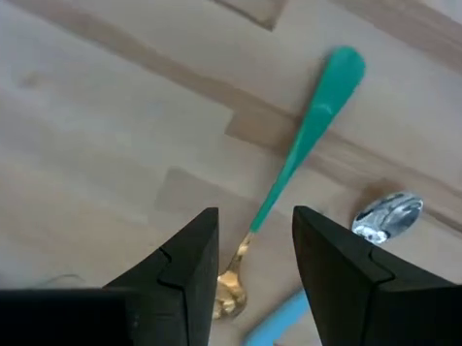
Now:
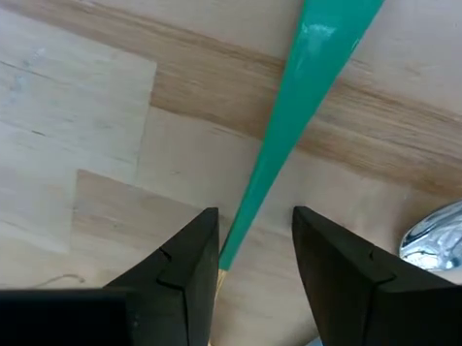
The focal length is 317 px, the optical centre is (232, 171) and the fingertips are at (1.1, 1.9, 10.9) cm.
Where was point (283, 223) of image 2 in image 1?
[287, 209]
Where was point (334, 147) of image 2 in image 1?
[321, 165]
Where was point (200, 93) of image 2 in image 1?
[253, 129]
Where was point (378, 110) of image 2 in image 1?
[345, 149]
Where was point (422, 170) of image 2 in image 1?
[366, 182]
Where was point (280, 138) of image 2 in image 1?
[293, 156]
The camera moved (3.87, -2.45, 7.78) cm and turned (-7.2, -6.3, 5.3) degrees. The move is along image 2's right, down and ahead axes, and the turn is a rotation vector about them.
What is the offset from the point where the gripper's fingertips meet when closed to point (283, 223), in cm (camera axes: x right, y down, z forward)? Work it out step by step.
Same point in image 1: (287, 209)
Lens distortion: small
With the camera's turn undone = (287, 209) rotated by (7.2, 6.3, -5.3) degrees = (325, 162)
Disparity in y = 162 - 223 = -61 px
Pixels from centre = 162 - 171 = -9 px
Depth = (focal length * move down - pixels from centre * move ahead) / disparity = (317 * (-2.45) - (-9) * 7.78) / (-61) = (-776.65 - (-70.02)) / (-61) = -706.63 / (-61) = 11.6 cm
Right of the camera = (x - centre x) * depth / focal length = (283 - 232) * 11.6 / 317 = 1.9 cm
Down from the camera = (y - centre y) * depth / focal length = (223 - 171) * 11.6 / 317 = 1.9 cm
Offset = (right, down, depth) - fingertips = (1.9, 1.9, 11.6) - (1.1, 1.9, 10.9) = (0.8, 0.0, 0.7) cm
Would closing now pinch that exact spot? maybe
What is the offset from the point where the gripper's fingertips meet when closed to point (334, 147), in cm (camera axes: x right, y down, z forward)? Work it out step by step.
Same point in image 1: (321, 165)
Lens distortion: small
With the camera's turn undone = (321, 165) rotated by (7.2, 6.3, -5.3) degrees = (358, 114)
Disparity in y = 114 - 147 = -33 px
Pixels from centre = 114 - 171 = -57 px
Depth = (focal length * move down - pixels from centre * move ahead) / disparity = (317 * (-2.45) - (-57) * 7.78) / (-33) = (-776.65 - (-443.46)) / (-33) = -333.19 / (-33) = 10.1 cm
Right of the camera = (x - centre x) * depth / focal length = (334 - 232) * 10.1 / 317 = 3.2 cm
Down from the camera = (y - centre y) * depth / focal length = (147 - 171) * 10.1 / 317 = -0.8 cm
Offset = (right, down, depth) - fingertips = (3.2, -0.8, 10.1) - (1.1, 1.9, 10.9) = (2.1, -2.7, -0.8) cm
Would closing now pinch that exact spot? no
